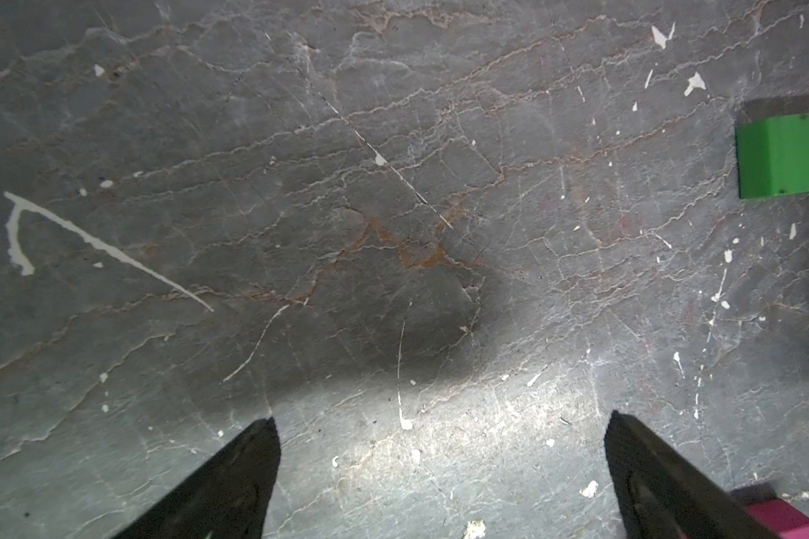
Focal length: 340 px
[INFO] Image vertical correction to aim the gripper at the green block seen at (784, 146): up
[INFO] the short pink block seen at (773, 513) from gripper fingertips (centimetres): 17
[INFO] left/right shift for the green block seen at (784, 146) (centimetres; positive means left): -14
